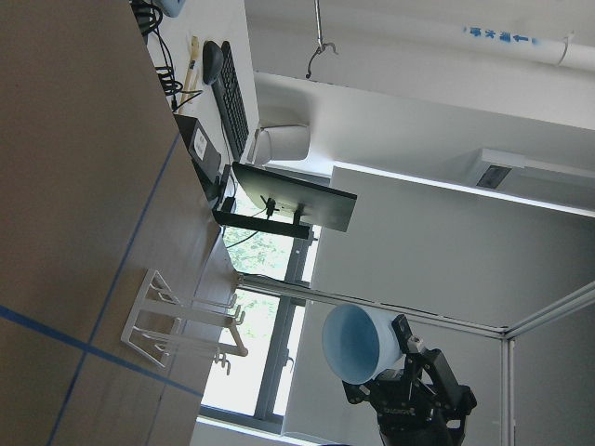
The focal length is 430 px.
Give the depth of the spot at pixel <507, 358> relative to the camera.
Options: 113.2 in | 53.7 in
53.7 in
Estimate, in the real 3D scene, the distance from the spot at pixel <504, 400> to the spot at pixel <507, 358>.
Options: 9.8 in | 5.0 in
5.0 in
The spot at pixel <62, 176> is how far from the spot at pixel <138, 308>?
Options: 3.1 in | 12.5 in | 6.2 in
12.5 in
Compare the spot at pixel <504, 400> with the spot at pixel <386, 321>: which one is closer to the camera?
Options: the spot at pixel <504, 400> | the spot at pixel <386, 321>
the spot at pixel <386, 321>
